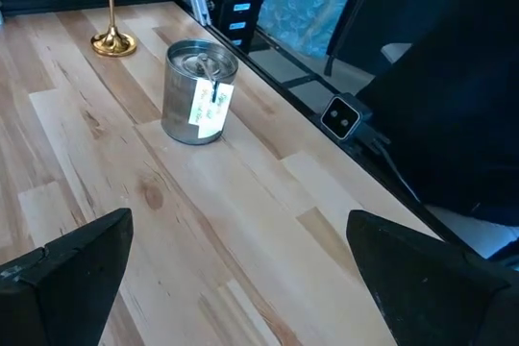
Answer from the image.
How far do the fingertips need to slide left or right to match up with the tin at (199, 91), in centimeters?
left 2.6 centimeters
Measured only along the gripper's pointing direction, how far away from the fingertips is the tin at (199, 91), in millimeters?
223 millimeters
